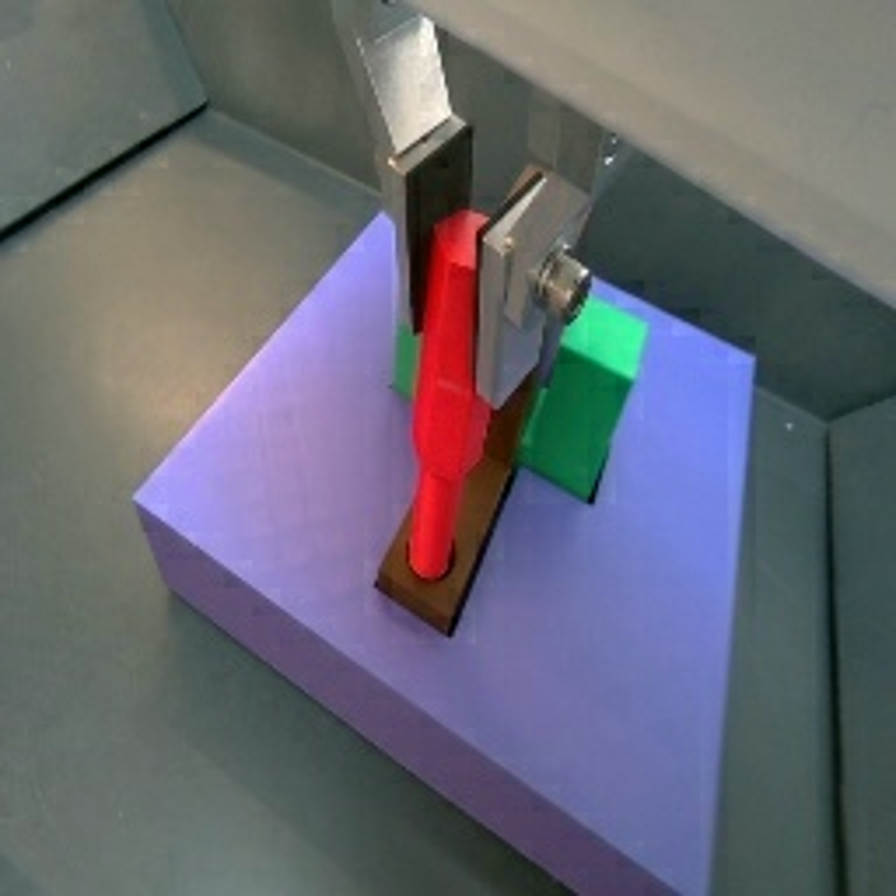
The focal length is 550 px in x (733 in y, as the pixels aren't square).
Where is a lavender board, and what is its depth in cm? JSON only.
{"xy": [575, 712], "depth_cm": 19.4}
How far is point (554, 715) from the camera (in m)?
0.193
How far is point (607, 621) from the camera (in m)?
0.215
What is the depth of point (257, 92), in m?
0.463
